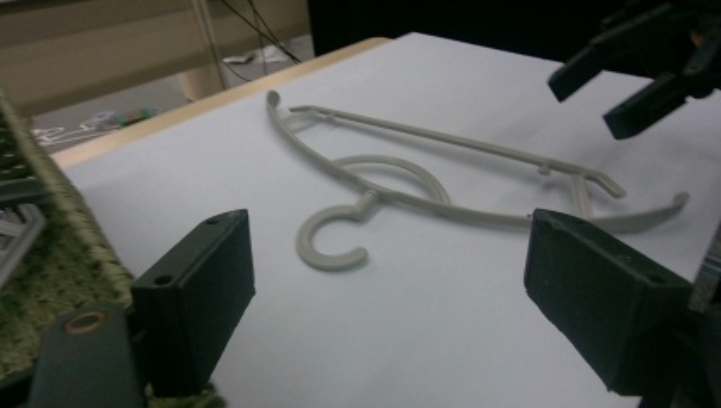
Relative to the camera, the point at (50, 131) sits at a depth of 1.804 m.
The distance from the camera to the point at (5, 165) comes out to 0.308 m.
The distance between the lens and the point at (215, 31) is 1.428 m.
Between the point at (327, 101) and the point at (613, 332), the object deeper in the scene is the point at (327, 101).
The point at (169, 357) and the point at (215, 31) are 1.620 m apart.
